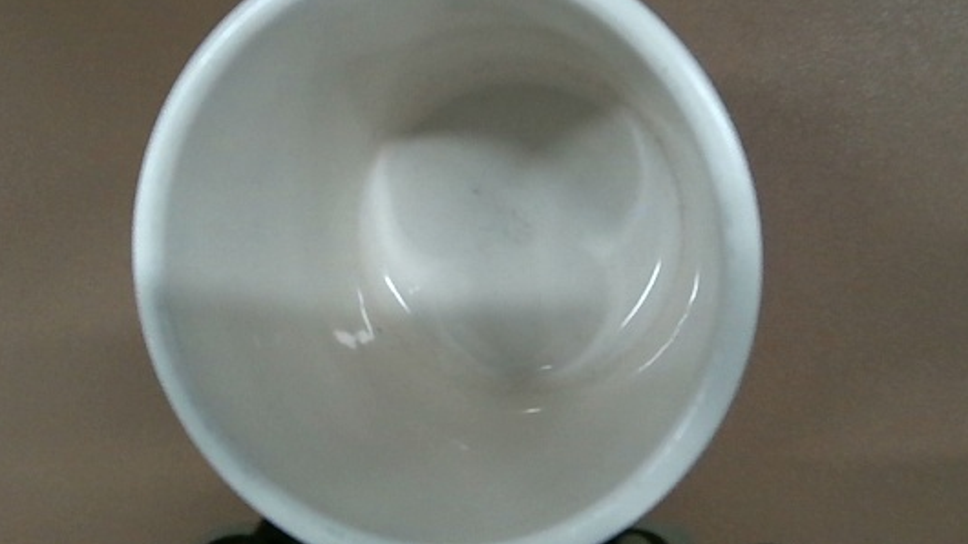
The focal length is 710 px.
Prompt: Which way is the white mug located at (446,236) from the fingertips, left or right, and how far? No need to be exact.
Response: left by 2 millimeters

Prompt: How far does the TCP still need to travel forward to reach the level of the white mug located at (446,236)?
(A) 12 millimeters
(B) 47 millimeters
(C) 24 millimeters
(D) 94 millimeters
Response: (C)

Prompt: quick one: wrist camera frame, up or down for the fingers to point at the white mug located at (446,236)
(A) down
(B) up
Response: (B)

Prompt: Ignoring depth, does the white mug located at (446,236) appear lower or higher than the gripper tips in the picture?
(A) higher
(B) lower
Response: (A)

